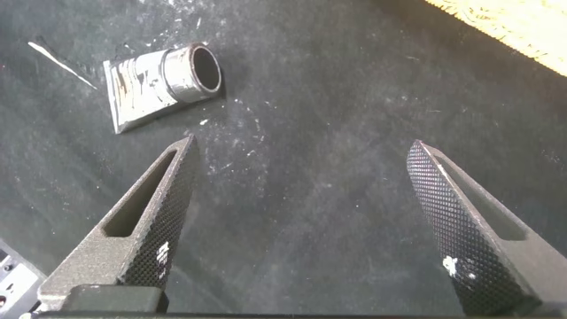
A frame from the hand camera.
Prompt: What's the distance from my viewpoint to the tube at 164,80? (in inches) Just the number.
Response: 9.6

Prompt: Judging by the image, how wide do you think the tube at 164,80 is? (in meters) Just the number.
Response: 0.050

